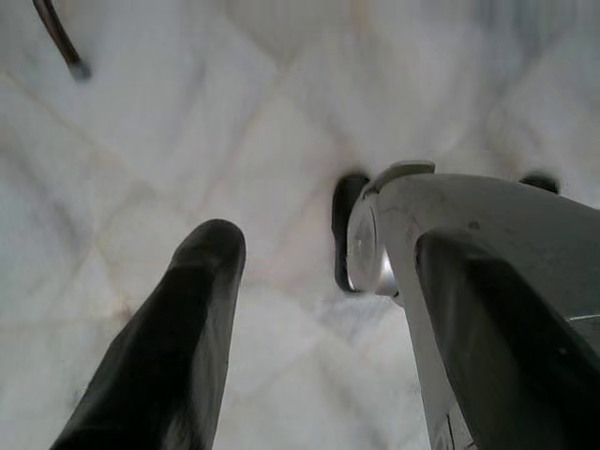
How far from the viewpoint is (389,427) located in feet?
2.185

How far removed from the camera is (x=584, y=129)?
56.9 cm

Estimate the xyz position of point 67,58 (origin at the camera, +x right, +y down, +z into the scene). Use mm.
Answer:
(-339, -237, 539)

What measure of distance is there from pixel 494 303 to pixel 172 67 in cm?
60.4

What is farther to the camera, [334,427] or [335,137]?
[334,427]

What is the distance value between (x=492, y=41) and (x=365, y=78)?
0.190m

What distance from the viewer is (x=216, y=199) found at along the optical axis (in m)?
0.597

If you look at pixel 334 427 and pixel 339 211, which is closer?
pixel 339 211

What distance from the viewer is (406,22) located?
54.8 centimetres

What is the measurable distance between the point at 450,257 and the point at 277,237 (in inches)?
20.69

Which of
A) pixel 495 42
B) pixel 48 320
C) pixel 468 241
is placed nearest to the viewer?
pixel 468 241

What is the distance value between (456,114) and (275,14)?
305 mm

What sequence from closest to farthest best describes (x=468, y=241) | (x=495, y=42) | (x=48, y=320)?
(x=468, y=241)
(x=495, y=42)
(x=48, y=320)

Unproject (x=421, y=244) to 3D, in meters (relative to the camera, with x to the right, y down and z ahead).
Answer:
(0.031, 0.005, 0.102)

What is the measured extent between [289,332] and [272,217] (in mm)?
196

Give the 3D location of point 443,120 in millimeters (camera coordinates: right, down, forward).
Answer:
(208, -156, 572)

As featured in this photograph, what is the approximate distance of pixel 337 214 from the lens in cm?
58.5

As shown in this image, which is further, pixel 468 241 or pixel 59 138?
pixel 59 138

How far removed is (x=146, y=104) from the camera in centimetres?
57.7

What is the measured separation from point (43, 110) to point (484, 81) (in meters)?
0.671

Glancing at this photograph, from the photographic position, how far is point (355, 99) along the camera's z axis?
0.568 metres

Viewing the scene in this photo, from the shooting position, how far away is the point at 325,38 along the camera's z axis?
1.820 ft

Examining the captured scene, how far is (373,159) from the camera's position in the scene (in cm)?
58.3
